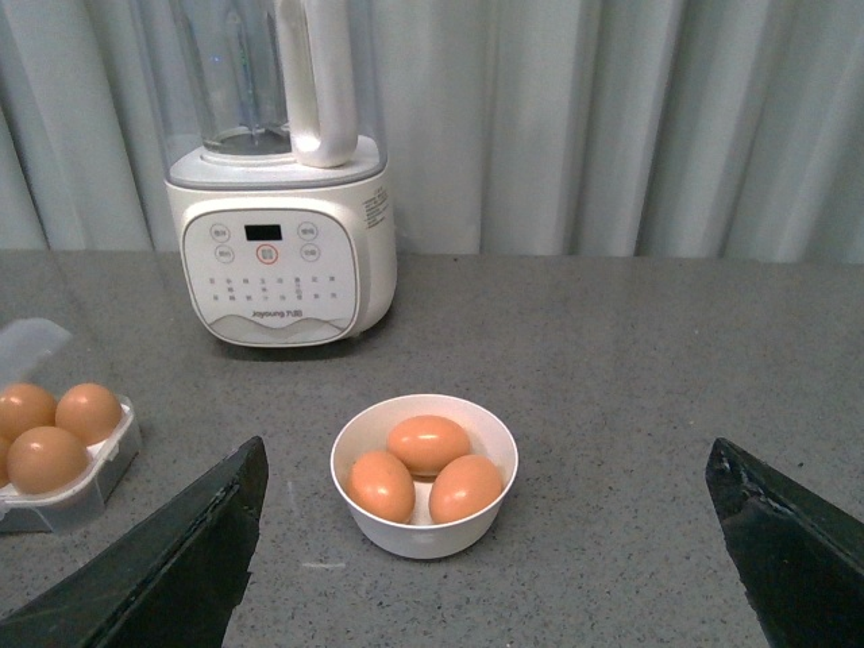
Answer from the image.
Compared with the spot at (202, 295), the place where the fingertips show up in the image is lower.
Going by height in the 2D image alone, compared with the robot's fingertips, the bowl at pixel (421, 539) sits lower.
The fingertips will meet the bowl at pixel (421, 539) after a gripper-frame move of 1.5 cm to the left, 18.6 cm down and 13.0 cm forward.
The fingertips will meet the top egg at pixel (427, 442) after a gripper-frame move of 1.3 cm to the left, 17.8 cm down and 20.2 cm forward.
